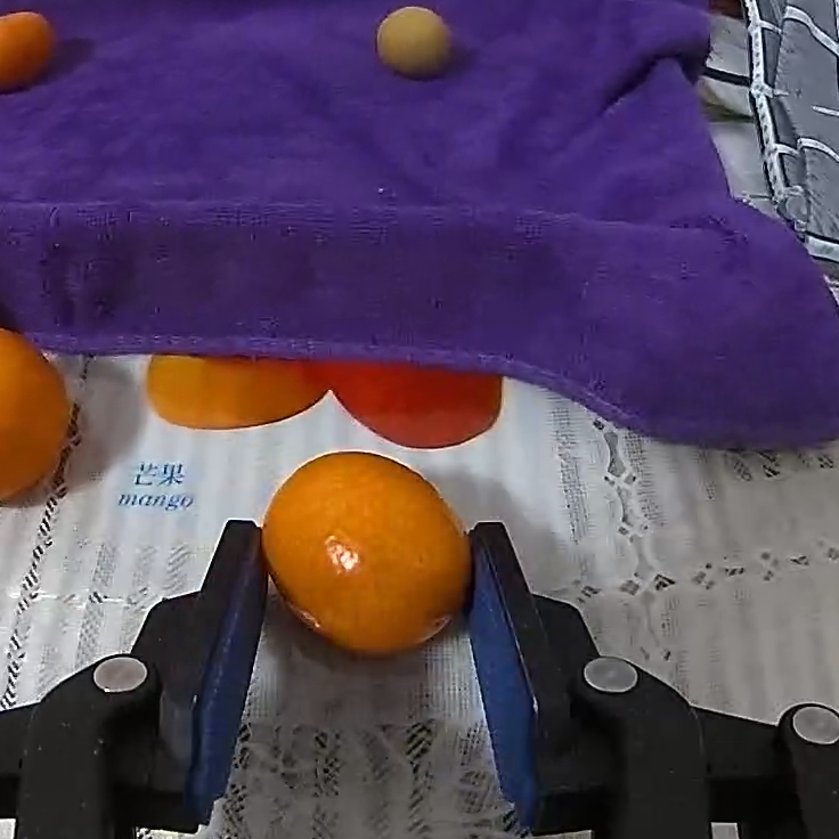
does moving the orange at (366, 552) to the purple towel at (214, 176) mean bringing it closer to the camera or farther from the camera?
=> Farther
is a 60 mm opening between the fingers too small for the orange at (366, 552)? Reply YES or NO.
=> NO
If the purple towel at (214, 176) stays put, which way does the orange at (366, 552) go to reach it, right or left?
=> Left
Regarding the picture, is the purple towel at (214, 176) down or up from the orange at (366, 552)?
=> Up
